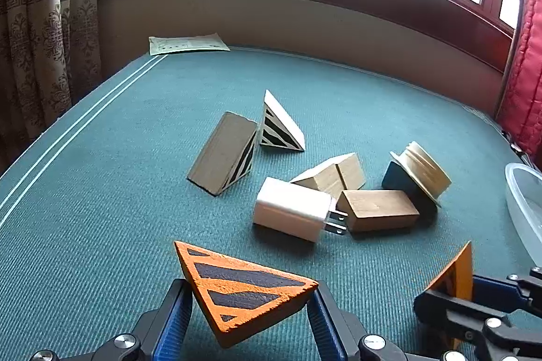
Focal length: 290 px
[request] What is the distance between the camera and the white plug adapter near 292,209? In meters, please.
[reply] ~0.165 m
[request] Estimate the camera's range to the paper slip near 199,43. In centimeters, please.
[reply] ~47.7 cm
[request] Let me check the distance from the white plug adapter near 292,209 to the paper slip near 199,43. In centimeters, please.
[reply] ~46.2 cm
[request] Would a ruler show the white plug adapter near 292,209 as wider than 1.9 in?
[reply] No
